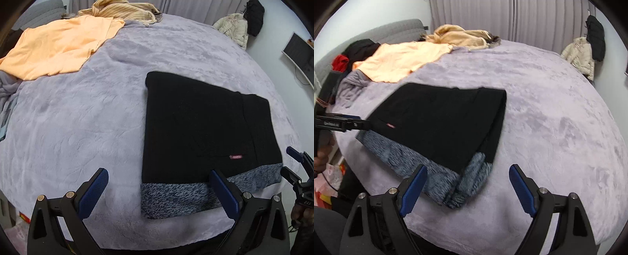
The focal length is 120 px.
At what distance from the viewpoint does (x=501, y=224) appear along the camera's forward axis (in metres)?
0.121

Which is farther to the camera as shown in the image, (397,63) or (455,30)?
(455,30)

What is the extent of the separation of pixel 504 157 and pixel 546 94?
27.6cm

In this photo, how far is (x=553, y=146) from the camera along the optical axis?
187 mm

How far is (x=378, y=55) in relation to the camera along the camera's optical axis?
502mm

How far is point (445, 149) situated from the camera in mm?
150

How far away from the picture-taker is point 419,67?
0.504 meters

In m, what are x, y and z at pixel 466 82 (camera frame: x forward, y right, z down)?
(0.360, -0.002, -0.161)

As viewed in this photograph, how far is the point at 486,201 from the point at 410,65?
0.709 meters

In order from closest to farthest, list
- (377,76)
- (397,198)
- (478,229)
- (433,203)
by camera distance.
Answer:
(397,198), (478,229), (433,203), (377,76)

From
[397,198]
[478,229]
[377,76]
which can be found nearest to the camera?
[397,198]

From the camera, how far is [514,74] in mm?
389

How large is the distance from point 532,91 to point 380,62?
2.692 ft

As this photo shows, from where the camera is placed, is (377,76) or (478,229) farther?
(377,76)

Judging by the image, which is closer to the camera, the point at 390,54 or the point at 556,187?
the point at 556,187

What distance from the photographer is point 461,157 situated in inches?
5.59

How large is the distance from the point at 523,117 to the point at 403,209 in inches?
10.21

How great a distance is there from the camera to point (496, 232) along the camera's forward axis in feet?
0.377

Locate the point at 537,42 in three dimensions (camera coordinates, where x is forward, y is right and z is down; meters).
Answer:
(1.174, 1.043, -1.354)

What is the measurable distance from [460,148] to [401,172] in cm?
8.8

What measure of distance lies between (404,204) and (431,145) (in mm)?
101

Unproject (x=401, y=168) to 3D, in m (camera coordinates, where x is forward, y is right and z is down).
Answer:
(0.142, -0.091, 0.048)

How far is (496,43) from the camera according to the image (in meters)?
0.836
